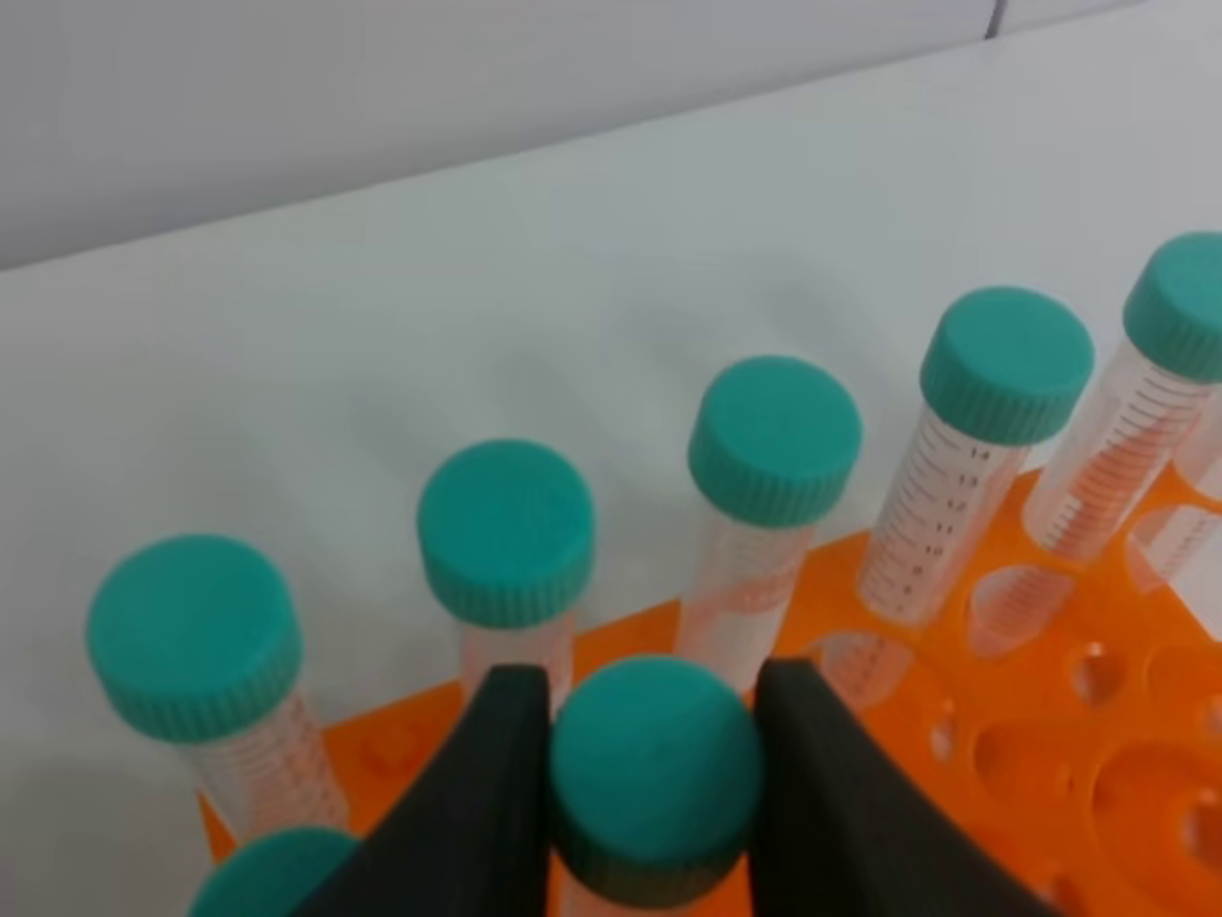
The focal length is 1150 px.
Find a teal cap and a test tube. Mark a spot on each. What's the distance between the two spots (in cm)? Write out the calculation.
Teal cap: pixel (193, 639), depth ≈ 12.3 cm
Test tube: pixel (655, 763), depth ≈ 10.5 cm
Offset in the image plane ≈ 4.9 cm
Depth offset = 12.3 - 10.5 = 1.8 cm
Straight-line distance = sqrt(offset in the image plane^2 + depth offset^2) = sqrt(4.9^2 + 1.8^2) = 5.2 cm
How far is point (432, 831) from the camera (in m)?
0.09
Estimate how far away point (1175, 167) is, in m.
0.38
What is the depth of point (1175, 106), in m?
0.40
